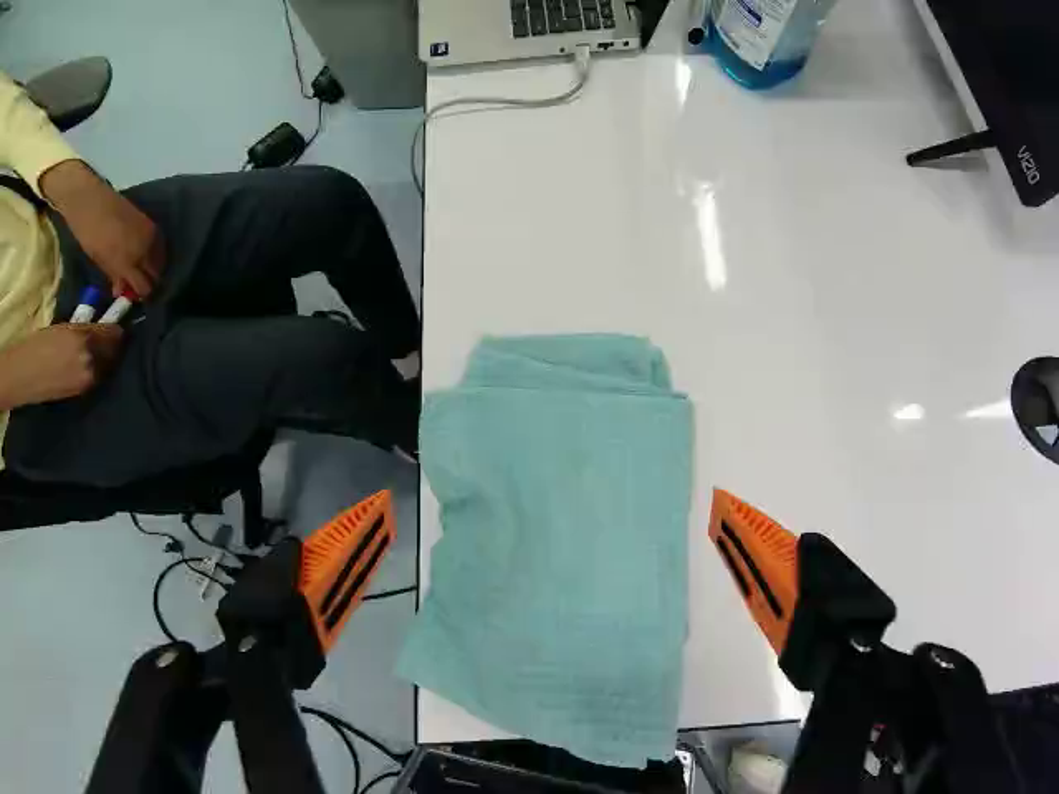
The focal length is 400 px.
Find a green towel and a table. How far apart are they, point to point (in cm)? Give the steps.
Green towel: at (561, 536), depth ≈ 27.0 cm
Table: at (844, 349), depth ≈ 31.2 cm
Difference across the image ≈ 26.3 cm
Depth difference = 31.2 - 27.0 = 4.2 cm
Total distance = √(difference across the image² + depth difference²) = √(26.3² + 4.2²) = 26.6 cm
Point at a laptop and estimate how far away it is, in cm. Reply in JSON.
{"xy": [522, 22], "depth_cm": 39.4}
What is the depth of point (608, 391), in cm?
30.1
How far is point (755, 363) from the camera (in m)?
0.312
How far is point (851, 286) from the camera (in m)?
0.326
